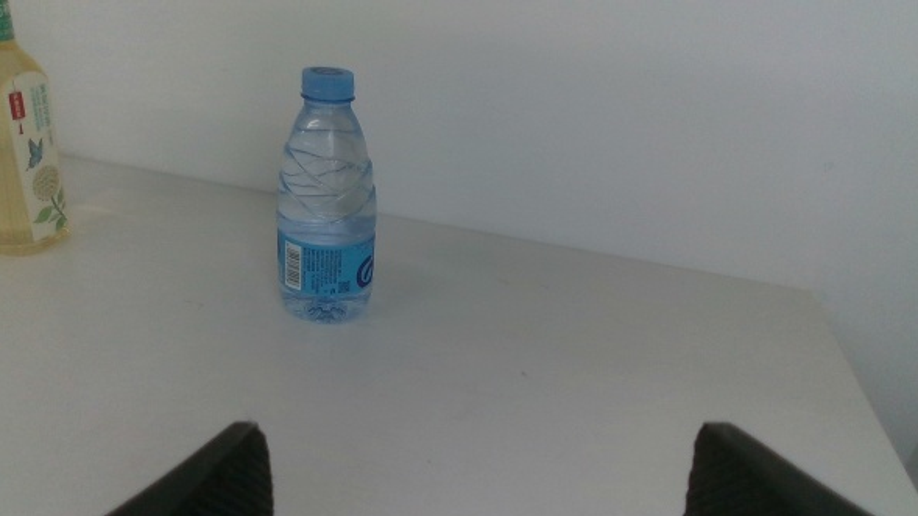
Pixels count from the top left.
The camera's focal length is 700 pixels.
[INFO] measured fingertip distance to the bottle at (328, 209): 34.2 centimeters
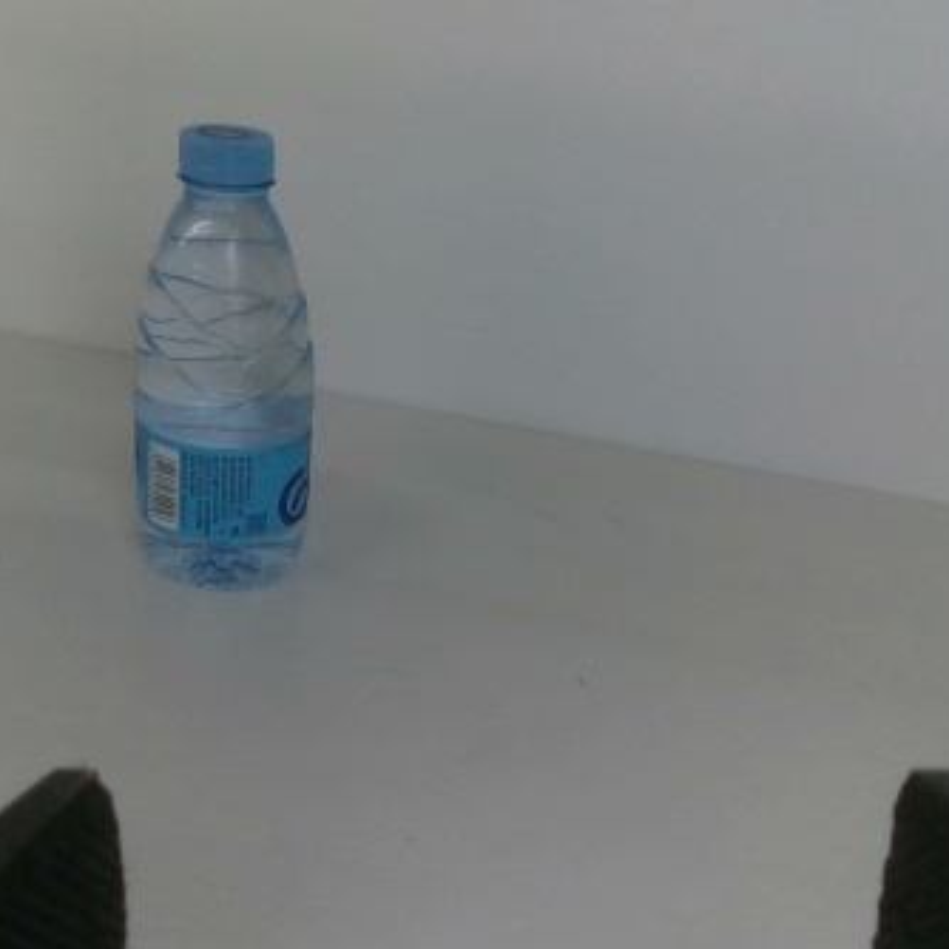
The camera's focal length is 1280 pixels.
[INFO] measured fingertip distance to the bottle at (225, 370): 34.2 centimeters
